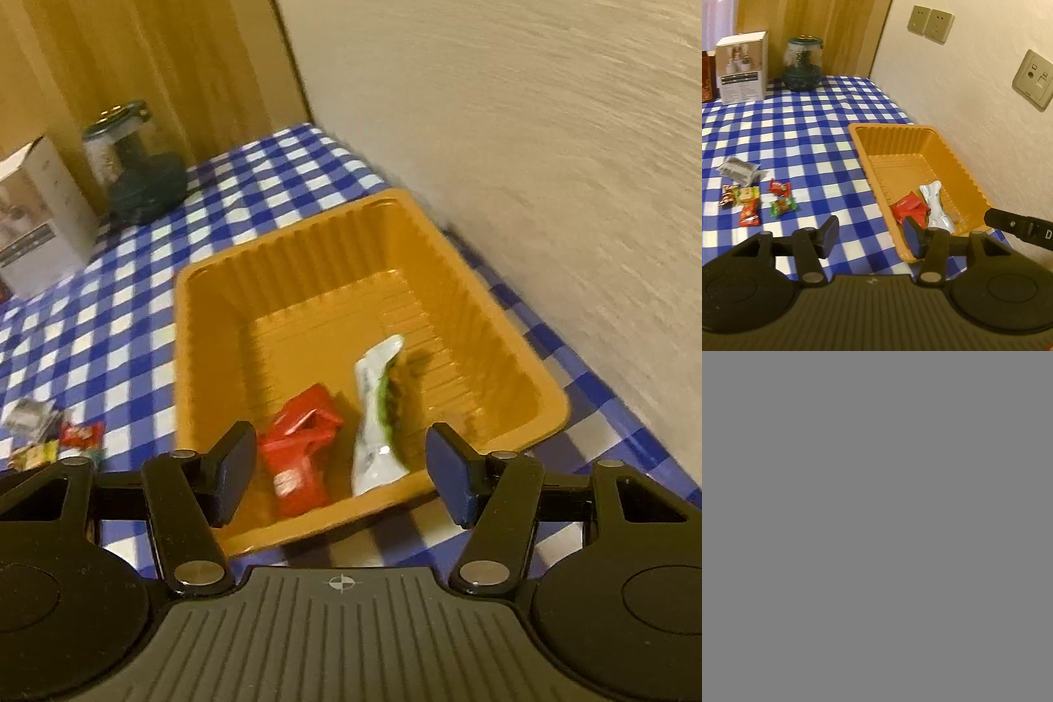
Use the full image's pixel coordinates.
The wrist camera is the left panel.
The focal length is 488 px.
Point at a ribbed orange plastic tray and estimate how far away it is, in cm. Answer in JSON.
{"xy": [466, 283], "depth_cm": 31.7}
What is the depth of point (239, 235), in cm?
57.4
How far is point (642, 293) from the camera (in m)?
0.237
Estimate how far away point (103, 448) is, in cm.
38.6
